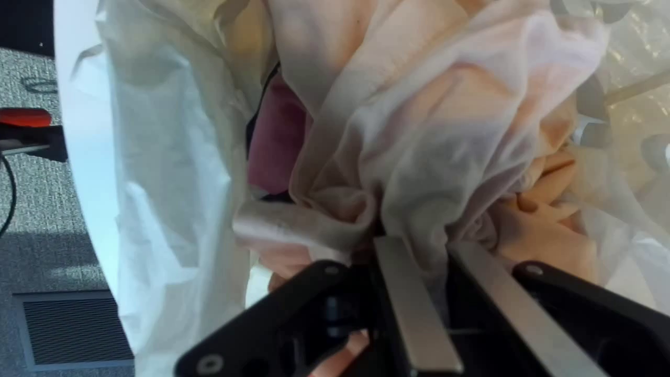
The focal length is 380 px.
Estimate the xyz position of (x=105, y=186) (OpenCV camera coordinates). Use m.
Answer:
(-0.164, -0.003, 0.274)

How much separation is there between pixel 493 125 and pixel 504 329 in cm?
6.5

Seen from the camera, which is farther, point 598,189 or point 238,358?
point 598,189

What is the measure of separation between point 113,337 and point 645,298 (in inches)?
50.98

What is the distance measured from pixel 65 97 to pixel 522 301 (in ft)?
0.96

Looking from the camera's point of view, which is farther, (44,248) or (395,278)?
(44,248)

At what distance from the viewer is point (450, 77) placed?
129 millimetres

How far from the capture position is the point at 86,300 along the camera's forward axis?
1099mm

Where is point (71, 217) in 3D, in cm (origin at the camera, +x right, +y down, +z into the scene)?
(-71.1, 7.2, 103.3)

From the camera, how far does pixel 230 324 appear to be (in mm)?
92

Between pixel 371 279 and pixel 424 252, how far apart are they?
0.079 feet

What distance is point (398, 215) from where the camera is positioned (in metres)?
0.13

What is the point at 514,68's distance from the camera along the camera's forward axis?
125 millimetres

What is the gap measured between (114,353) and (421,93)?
4.365 ft

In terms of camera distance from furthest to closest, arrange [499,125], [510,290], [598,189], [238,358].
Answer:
[598,189], [499,125], [510,290], [238,358]

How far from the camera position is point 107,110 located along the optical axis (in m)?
0.26

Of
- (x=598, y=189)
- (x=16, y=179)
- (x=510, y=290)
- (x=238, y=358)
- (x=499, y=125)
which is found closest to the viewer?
(x=238, y=358)

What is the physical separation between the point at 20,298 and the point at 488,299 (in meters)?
1.38

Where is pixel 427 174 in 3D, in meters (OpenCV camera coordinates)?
(0.030, -0.006, 0.128)

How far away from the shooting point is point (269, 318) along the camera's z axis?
0.10 meters

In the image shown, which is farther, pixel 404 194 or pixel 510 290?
pixel 404 194

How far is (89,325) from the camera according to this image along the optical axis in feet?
3.67

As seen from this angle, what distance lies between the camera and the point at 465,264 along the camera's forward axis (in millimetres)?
123
